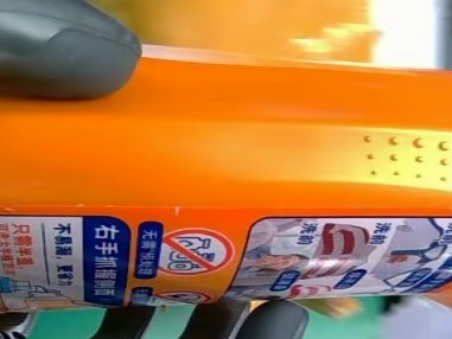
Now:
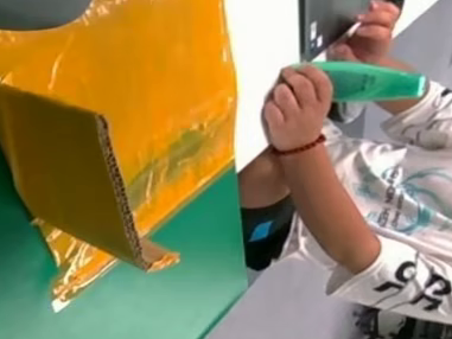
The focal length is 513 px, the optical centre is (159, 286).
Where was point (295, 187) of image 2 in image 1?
hidden
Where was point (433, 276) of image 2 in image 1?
out of view
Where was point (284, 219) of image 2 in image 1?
hidden
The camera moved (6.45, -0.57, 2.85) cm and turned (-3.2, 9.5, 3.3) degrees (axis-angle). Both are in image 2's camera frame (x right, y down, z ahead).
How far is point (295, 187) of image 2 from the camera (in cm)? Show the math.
Match in image 1: hidden, so can't triangulate
Depth ≈ 77.5 cm
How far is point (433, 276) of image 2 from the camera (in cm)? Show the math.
Match in image 1: out of view, so can't triangulate
Depth ≈ 87.5 cm
